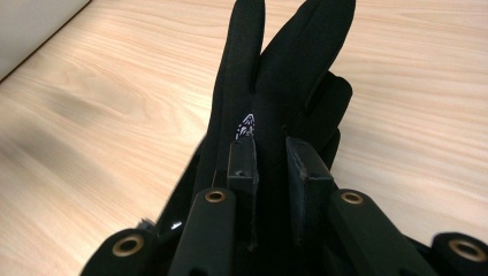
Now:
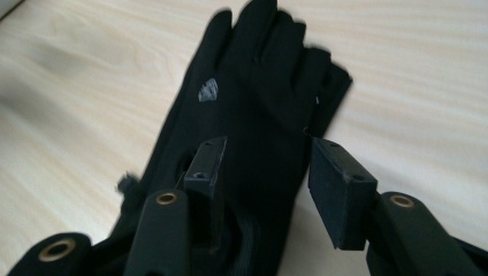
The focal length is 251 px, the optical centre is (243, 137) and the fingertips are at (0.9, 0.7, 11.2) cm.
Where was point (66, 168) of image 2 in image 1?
[84, 214]
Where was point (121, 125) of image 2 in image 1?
[135, 173]
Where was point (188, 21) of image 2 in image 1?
[190, 73]
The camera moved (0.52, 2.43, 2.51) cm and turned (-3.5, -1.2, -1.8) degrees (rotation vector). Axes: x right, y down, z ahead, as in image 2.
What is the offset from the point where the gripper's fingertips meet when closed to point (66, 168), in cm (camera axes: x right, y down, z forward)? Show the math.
Same point in image 1: (84, 214)
Lens distortion: small
With the camera's turn undone = (84, 214) rotated by (3.5, 1.2, 1.8) degrees = (92, 192)
Shift in x = 92 - 66 = 26 px
Pixels from centre = 92 - 243 = -151 px
Depth = (focal length · move right - pixels from centre · move ahead) / shift = (251 · 0.52 - (-151) · 2.51) / 26 = (130.52 - (-379.01)) / 26 = 509.53 / 26 = 19.6 cm
Right of the camera ≈ -14.0 cm
Down from the camera ≈ 2.4 cm
Offset = (right, down, depth) - fingertips = (-14.0, 2.4, 19.6) - (0.9, 0.7, 11.2) = (-14.9, 1.7, 8.4) cm
Is that point where the fingertips would close? no
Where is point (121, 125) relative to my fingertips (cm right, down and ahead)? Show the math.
Same point in image 1: (135, 173)
Lens distortion: small
With the camera's turn undone = (135, 173) rotated by (3.5, 1.2, 1.8) degrees = (141, 154)
Shift in y = 154 - 125 = 29 px
Pixels from centre = 154 - 137 = 17 px
Depth = (focal length · move down - pixels from centre · move ahead) / shift = (251 · 2.43 - 17 · 2.51) / 29 = (609.93 - 42.67) / 29 = 567.26 / 29 = 19.6 cm
Right of the camera = (x - centre x) · depth / focal length = (121 - 243) · 19.6 / 251 = -9.5 cm
Down from the camera = (y - centre y) · depth / focal length = (125 - 137) · 19.6 / 251 = -0.9 cm
Offset = (right, down, depth) - fingertips = (-9.5, -0.9, 19.6) - (0.9, 0.7, 11.2) = (-10.4, -1.6, 8.4) cm
Is that point where the fingertips would close? no
